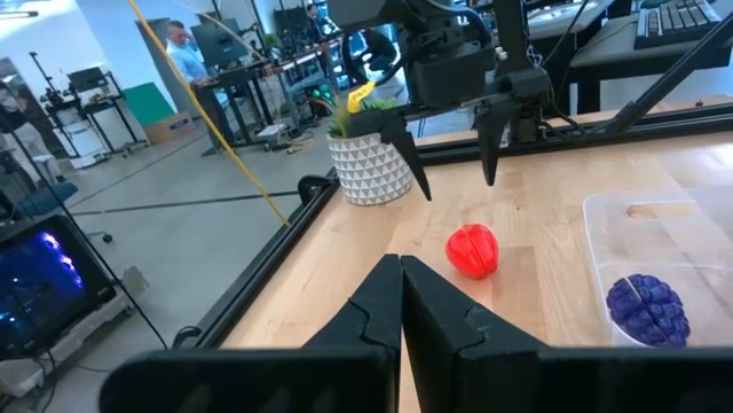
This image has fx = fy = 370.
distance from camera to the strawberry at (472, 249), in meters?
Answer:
~0.407m.
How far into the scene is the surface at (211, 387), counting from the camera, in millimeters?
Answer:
~36mm.
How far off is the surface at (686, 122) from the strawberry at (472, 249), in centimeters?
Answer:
~48.2cm.
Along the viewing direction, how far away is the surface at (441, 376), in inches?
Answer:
~2.7in.
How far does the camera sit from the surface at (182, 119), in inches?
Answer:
~233.6in.
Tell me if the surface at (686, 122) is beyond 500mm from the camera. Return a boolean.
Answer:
True
